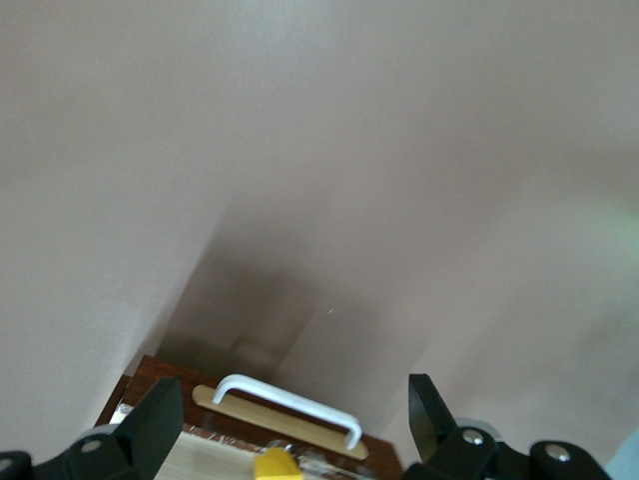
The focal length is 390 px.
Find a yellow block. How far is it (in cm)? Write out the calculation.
Location: (274, 465)
Edges: (255, 464), (296, 464)
Size in pixels = 296 - 255 = 41 px
Actual size ≈ 4.1 cm
Depth = focal length * actual size / size in pixels = 390 * 4.1 / 41 = 39.0 cm
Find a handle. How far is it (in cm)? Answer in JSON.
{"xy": [241, 382], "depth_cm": 38.3}
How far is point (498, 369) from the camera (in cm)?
62.1
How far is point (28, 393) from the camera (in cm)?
51.4
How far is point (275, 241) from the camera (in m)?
0.497
